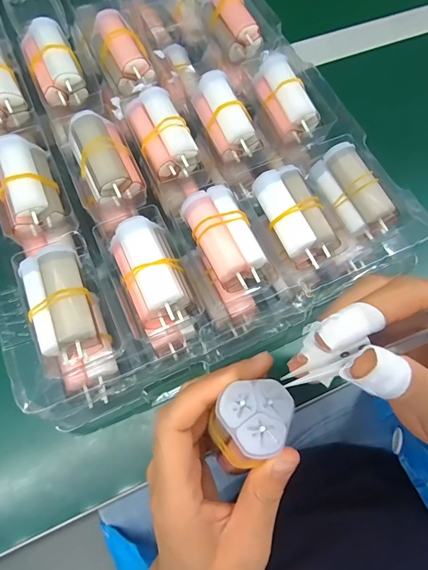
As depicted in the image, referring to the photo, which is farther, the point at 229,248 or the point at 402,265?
the point at 402,265

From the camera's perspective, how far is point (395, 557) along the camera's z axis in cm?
19.0

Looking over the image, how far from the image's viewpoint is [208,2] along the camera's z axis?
1.024 feet

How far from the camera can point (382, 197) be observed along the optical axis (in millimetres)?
238

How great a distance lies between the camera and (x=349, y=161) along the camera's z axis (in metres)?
0.25

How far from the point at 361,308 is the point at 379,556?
0.15 meters

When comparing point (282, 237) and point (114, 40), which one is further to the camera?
point (114, 40)

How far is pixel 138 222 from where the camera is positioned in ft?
0.73

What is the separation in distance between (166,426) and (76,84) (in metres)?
0.26

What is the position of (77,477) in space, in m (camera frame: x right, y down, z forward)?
(-0.089, 0.126, 0.231)

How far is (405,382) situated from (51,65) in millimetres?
309

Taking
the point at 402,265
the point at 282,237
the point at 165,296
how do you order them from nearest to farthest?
1. the point at 165,296
2. the point at 282,237
3. the point at 402,265

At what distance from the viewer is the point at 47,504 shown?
0.743ft

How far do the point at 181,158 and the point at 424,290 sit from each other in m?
0.18

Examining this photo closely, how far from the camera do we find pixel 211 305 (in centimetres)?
25.4

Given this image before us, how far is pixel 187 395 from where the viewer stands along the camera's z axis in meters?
0.17

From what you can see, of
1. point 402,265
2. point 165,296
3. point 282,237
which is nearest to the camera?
point 165,296

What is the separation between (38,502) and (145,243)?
179mm

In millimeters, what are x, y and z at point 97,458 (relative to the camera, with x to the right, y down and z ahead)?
(-77, 115, 234)

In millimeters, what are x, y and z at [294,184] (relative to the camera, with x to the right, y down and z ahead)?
(55, -68, 240)

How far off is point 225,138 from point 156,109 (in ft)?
0.18

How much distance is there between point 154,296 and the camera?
21.2cm

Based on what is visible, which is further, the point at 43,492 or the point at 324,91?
the point at 324,91
